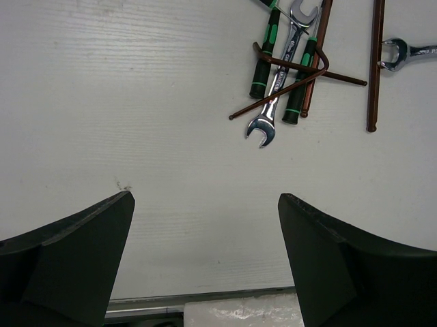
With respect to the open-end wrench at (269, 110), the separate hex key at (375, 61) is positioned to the right in the frame.
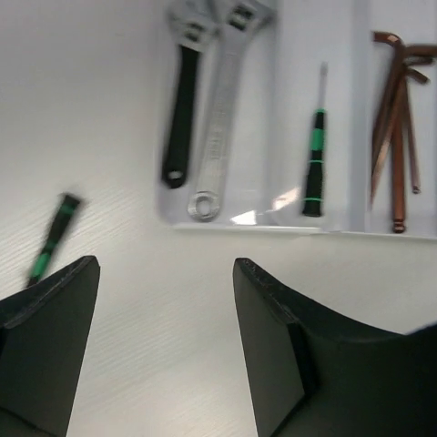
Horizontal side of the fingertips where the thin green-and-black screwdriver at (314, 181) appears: right
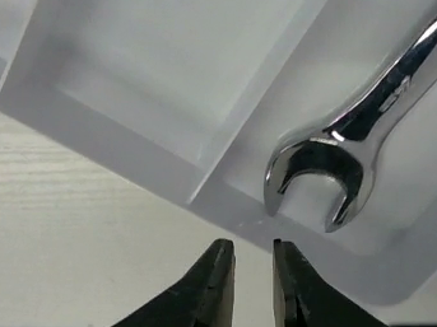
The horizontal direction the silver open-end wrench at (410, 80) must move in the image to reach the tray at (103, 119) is left.
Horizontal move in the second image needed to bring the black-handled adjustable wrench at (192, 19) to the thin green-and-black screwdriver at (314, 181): right.
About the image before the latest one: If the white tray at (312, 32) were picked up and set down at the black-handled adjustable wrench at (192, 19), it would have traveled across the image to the left.
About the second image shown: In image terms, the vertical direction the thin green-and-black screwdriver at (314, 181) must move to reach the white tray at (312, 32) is up.
